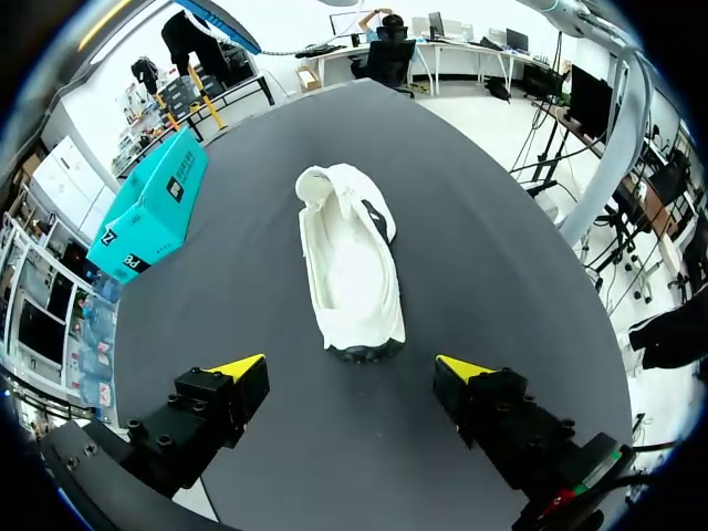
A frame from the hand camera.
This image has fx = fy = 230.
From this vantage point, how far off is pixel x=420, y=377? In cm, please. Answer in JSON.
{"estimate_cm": 23.1}
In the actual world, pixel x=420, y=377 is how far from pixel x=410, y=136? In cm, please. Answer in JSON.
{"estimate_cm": 47.4}
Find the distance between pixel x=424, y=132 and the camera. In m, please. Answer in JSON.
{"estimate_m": 0.452}
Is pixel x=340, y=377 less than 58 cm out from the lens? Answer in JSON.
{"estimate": true}
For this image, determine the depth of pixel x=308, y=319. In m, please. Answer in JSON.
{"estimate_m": 0.289}
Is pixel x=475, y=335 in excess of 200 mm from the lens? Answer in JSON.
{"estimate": true}
